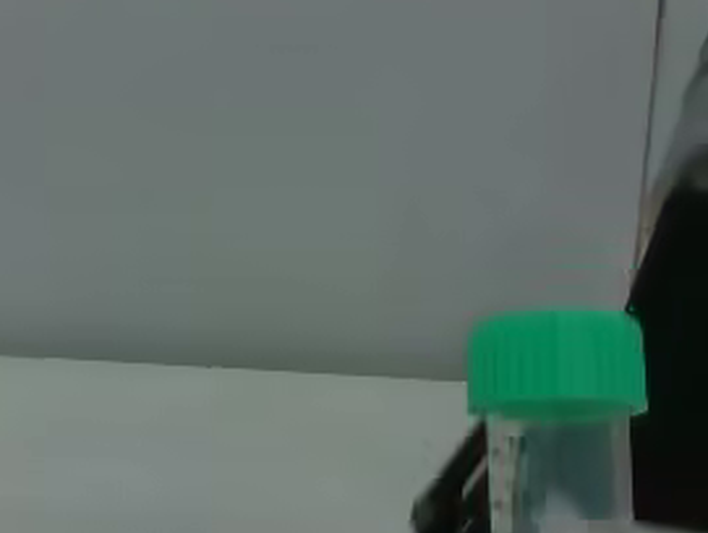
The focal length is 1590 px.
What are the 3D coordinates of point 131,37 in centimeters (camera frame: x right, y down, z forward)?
(-11.3, -11.7, 80.9)

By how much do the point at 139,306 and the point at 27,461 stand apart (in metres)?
0.15

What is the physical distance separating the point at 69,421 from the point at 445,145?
236mm

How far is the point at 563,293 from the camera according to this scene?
83.8 centimetres

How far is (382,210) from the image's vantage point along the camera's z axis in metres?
0.83

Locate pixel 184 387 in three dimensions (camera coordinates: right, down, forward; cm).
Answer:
(-8.7, 6.3, 81.6)

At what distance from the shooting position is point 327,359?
858 mm

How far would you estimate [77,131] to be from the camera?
2.710ft

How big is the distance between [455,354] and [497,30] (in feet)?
0.56

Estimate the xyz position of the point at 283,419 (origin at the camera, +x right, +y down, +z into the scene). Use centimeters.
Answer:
(-3.4, 7.6, 78.2)

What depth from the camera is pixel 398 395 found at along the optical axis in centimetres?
81.9

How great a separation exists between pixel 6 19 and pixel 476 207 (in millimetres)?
260

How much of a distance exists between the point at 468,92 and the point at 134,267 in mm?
199

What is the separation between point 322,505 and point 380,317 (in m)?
0.17

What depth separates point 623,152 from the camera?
81.4 centimetres

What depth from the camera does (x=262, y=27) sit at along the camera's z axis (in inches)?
31.66

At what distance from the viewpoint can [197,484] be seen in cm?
71.0

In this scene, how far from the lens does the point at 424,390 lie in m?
0.83
